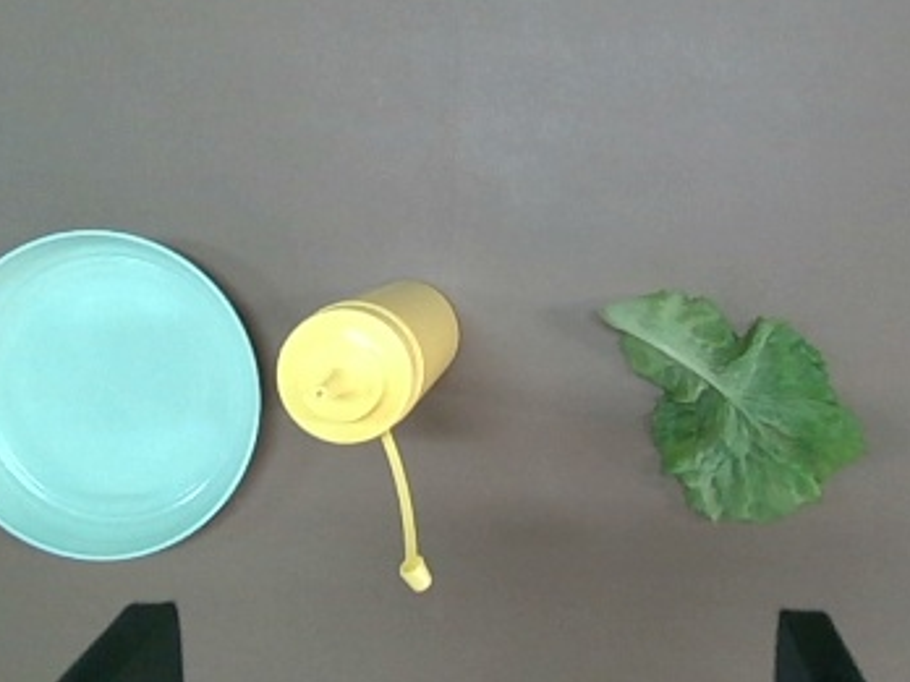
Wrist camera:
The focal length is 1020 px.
Question: Which side would I find the yellow squeeze bottle @ (359, 361) on relative to my fingers, left or right? Format: JSON
Answer: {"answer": "left"}

Question: how far do I still have to push forward to be even with the yellow squeeze bottle @ (359, 361)
(Unit: m) Format: JSON
Answer: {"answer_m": 0.283}

